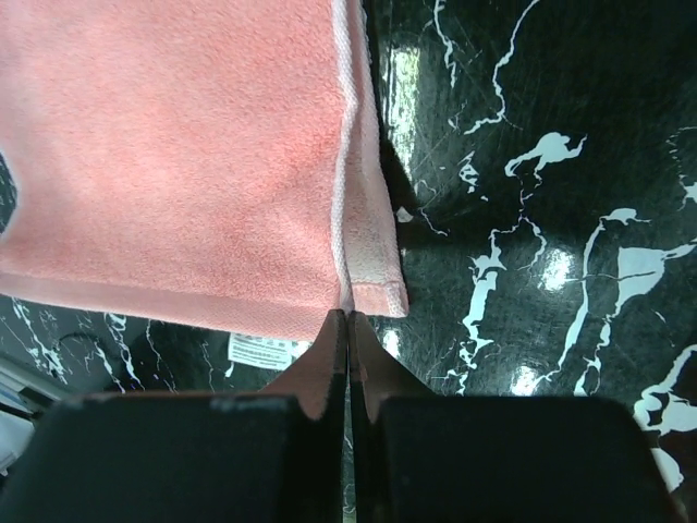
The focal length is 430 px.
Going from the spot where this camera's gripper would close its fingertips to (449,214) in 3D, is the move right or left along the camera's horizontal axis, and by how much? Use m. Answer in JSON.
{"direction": "right", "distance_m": 0.037}

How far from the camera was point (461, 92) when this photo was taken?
0.133 metres

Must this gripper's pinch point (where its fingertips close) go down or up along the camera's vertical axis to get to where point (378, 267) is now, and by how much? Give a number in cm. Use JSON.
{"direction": "up", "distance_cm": 1.9}

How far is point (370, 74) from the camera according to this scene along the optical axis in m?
0.143

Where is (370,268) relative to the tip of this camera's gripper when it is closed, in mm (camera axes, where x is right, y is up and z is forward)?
(9, 18, 23)

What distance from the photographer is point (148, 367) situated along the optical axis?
0.325 metres

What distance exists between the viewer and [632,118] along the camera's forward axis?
117 millimetres

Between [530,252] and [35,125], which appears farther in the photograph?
[35,125]

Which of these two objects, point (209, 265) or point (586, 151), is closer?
point (586, 151)

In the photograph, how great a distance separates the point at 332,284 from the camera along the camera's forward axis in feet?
0.580

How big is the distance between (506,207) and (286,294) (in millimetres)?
97

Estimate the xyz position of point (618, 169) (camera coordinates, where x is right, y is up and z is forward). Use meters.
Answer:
(0.078, 0.028, 0.124)

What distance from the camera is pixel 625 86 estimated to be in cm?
11.4

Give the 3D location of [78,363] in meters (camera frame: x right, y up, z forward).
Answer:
(-0.250, -0.089, 0.386)

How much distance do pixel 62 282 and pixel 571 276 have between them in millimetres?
257

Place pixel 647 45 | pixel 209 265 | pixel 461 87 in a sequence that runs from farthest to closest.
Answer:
pixel 209 265 → pixel 461 87 → pixel 647 45

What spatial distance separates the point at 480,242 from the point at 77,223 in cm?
21.4

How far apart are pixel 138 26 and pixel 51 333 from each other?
1.062 ft

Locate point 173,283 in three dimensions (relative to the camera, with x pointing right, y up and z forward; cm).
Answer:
(-9.0, -0.9, 21.4)

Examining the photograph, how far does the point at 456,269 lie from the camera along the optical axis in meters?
0.164

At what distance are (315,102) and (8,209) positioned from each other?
27.9cm

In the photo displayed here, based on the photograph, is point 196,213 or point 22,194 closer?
point 196,213

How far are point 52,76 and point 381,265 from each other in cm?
17.8

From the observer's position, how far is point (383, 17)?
132 millimetres

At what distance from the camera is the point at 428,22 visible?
12.8 cm

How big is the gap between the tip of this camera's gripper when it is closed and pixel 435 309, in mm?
46

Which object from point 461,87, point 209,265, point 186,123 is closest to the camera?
point 461,87
